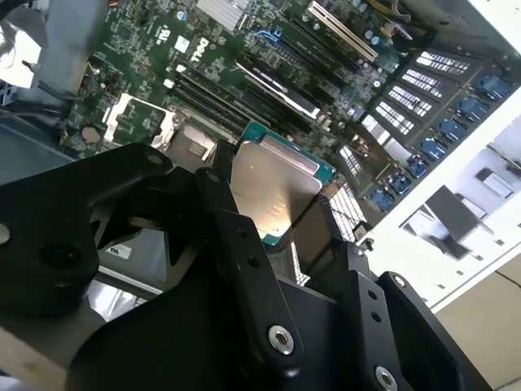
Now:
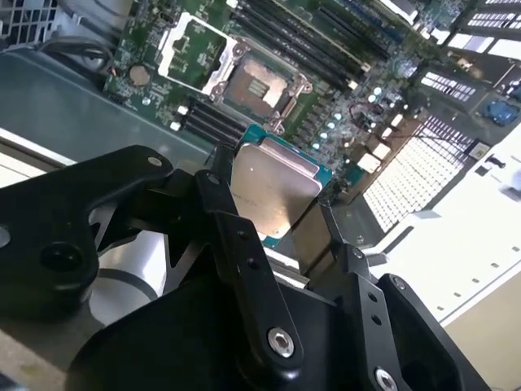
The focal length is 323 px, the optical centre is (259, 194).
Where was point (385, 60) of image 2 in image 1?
[308, 132]
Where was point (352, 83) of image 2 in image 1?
hidden
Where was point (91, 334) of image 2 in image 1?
on the gripper
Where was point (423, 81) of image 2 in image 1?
[340, 151]
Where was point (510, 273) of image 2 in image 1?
[436, 306]
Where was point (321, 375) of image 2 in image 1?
on the gripper
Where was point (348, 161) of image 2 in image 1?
hidden
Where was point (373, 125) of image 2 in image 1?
hidden
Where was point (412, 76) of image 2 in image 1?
[333, 145]
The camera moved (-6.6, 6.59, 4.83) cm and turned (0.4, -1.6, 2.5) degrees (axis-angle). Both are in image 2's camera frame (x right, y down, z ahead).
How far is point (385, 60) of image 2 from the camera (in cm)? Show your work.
Match in image 1: (308, 132)
Lens distortion: small
Without the rotation = (308, 132) rotated by (-0.4, 1.6, -2.5) degrees = (314, 132)
Disparity in y = 132 - 60 = 72 px
Pixels from centre = 132 - 194 = -62 px
Depth = (focal length * move down - pixels from centre * move ahead) / disparity = (323 * 6.59 - (-62) * 4.83) / 72 = (2128.57 - (-299.46)) / 72 = 2428.03 / 72 = 33.7 cm
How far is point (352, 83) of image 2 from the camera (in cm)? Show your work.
Match in image 1: hidden, so can't triangulate
Depth by eye ≈ 32.9 cm
